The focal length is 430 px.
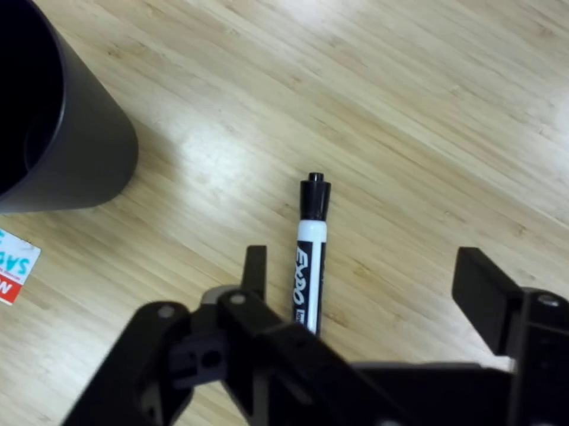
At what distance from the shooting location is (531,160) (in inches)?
10.98

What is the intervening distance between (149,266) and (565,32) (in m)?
0.305

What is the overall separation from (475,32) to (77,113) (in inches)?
9.63

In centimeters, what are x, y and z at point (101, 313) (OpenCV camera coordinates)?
(-11.3, 6.2, 26.9)

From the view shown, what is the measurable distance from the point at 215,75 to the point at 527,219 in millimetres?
219

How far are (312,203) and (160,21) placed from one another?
15.0cm

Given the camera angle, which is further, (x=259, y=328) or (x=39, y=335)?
(x=39, y=335)

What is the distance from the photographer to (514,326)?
0.412 feet

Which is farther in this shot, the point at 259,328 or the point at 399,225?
the point at 399,225

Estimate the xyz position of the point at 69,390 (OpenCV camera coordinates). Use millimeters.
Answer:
(-132, 109, 267)

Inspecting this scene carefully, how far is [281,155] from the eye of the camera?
0.900 ft

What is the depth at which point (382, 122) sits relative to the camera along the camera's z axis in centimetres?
27.6

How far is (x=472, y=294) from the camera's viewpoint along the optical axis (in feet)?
0.486

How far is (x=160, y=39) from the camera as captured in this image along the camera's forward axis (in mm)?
274

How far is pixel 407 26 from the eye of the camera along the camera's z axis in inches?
10.95

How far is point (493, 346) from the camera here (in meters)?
0.135

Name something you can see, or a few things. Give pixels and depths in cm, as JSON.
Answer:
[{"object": "marker", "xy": [311, 249], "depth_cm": 25.6}, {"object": "cup", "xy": [88, 141], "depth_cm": 17.9}]
